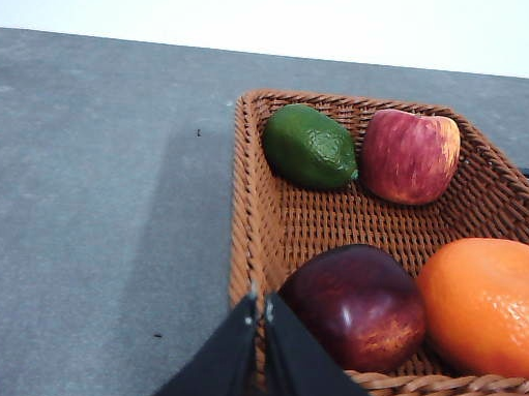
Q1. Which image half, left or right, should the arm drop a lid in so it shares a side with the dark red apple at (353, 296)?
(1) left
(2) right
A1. 2

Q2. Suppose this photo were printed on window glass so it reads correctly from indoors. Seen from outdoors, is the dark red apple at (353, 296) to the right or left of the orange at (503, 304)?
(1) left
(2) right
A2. 2

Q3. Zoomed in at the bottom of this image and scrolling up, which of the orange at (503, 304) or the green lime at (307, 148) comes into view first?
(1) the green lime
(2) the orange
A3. 2

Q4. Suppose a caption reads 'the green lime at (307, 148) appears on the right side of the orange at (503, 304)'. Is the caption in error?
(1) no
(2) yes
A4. 2

